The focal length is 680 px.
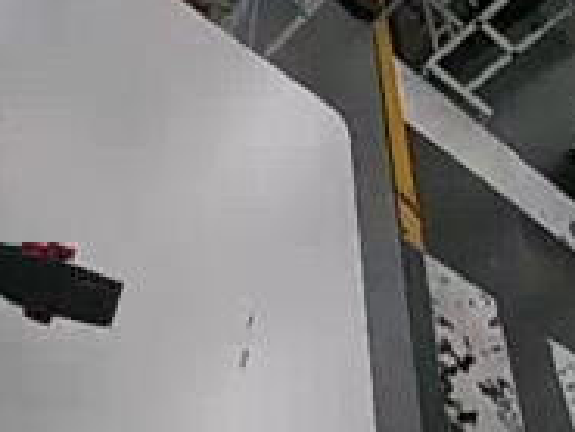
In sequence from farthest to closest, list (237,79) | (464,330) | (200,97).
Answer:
(464,330) → (237,79) → (200,97)

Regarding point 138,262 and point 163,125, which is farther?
point 163,125

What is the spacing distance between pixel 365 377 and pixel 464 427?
157.5 cm

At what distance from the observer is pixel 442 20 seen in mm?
4022

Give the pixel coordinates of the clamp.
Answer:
(60, 284)

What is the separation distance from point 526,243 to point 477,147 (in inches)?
22.70

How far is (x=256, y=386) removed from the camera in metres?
0.52

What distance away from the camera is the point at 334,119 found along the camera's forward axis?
0.86m

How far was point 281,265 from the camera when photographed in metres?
0.62

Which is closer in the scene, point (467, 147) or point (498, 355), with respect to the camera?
point (498, 355)

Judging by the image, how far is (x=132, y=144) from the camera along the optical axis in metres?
0.58

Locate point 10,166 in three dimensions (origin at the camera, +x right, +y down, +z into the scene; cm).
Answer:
(-20.1, -3.6, 46.8)

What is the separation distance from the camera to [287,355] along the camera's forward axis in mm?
561

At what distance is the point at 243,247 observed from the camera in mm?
601

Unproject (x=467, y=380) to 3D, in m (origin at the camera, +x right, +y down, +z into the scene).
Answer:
(0.551, 0.517, 2.209)

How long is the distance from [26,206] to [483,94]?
3923 mm

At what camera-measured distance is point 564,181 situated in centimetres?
414.0

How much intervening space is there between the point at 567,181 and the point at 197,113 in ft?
12.86
